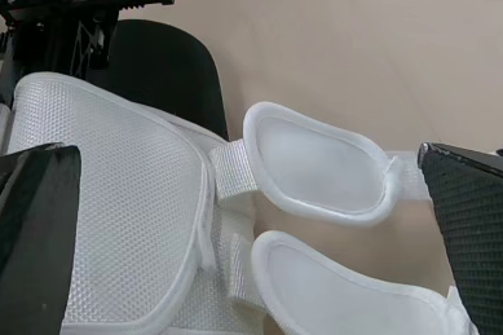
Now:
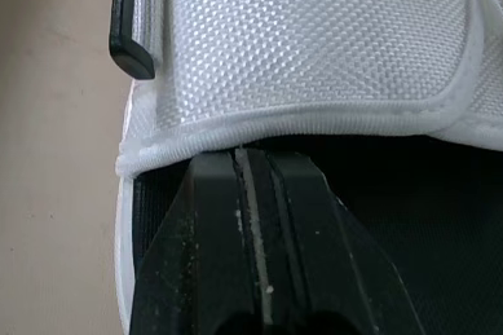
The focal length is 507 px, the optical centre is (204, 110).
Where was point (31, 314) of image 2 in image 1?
out of view
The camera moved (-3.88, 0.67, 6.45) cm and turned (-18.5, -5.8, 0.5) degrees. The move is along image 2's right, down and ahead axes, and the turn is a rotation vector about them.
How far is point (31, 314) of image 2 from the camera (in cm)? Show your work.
Match in image 1: out of view, so can't triangulate
Depth ≈ 11.8 cm
